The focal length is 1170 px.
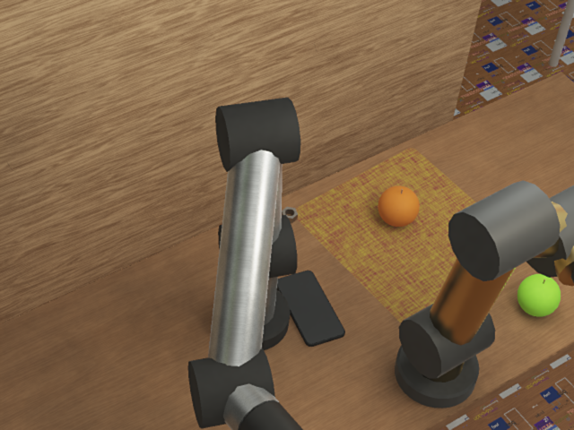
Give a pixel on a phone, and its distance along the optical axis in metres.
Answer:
[310, 308], 1.931 metres

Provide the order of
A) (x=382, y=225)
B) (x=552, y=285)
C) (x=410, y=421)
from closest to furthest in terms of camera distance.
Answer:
(x=410, y=421) → (x=552, y=285) → (x=382, y=225)

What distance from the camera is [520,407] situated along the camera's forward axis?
9.070 feet

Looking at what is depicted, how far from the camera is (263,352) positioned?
62.56 inches

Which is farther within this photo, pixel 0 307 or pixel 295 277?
pixel 0 307

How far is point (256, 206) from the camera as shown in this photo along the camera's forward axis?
1598 mm

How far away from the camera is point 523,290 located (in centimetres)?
193.5

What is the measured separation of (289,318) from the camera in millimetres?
1886

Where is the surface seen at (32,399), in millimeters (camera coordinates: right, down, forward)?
(-390, 284, 1788)

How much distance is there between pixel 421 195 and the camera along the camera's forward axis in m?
2.132

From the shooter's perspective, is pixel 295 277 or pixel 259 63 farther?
pixel 259 63

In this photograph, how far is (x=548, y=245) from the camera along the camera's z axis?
60.91 inches

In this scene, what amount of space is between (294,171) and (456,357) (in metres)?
0.908

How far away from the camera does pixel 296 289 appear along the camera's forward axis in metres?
1.956

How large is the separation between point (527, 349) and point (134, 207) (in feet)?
2.763

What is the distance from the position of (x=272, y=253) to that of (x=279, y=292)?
0.196 metres

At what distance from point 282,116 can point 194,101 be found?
2.053 ft

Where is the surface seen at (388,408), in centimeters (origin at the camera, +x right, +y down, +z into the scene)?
(15.9, 30.3, 182.1)
